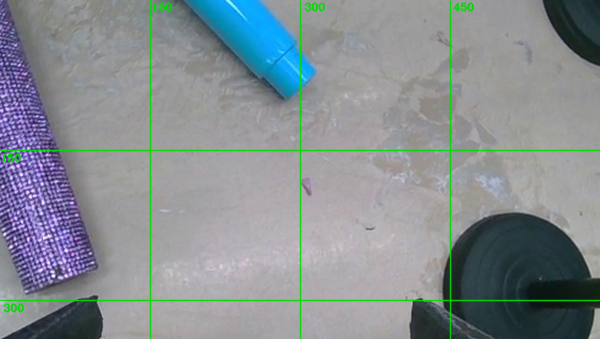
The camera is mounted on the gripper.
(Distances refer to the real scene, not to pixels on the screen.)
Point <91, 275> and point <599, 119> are 377 mm apart.
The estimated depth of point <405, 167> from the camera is 348 mm.
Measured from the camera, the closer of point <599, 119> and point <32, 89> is point <32, 89>.
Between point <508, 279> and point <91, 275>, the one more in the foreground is point <91, 275>.
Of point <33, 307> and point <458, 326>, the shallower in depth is point <458, 326>.
